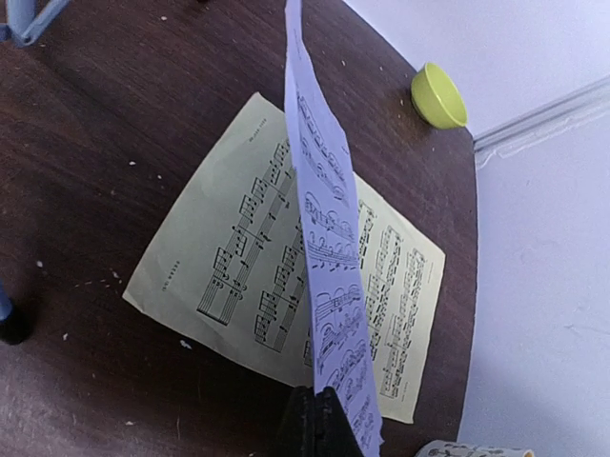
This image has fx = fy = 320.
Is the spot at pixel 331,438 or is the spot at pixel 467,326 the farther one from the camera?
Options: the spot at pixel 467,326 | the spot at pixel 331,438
the spot at pixel 467,326
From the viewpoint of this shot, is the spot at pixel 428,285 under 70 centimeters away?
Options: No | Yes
Yes
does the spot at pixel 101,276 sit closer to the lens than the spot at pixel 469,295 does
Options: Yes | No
Yes
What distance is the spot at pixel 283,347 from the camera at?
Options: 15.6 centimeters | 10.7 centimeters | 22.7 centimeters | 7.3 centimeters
22.7 centimeters
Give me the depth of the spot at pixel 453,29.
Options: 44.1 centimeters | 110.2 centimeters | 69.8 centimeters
44.1 centimeters
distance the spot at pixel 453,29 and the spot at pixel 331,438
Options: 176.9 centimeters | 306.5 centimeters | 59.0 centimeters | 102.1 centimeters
59.0 centimeters
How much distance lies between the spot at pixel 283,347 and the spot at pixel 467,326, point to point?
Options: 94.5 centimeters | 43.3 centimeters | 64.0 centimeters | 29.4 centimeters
29.4 centimeters
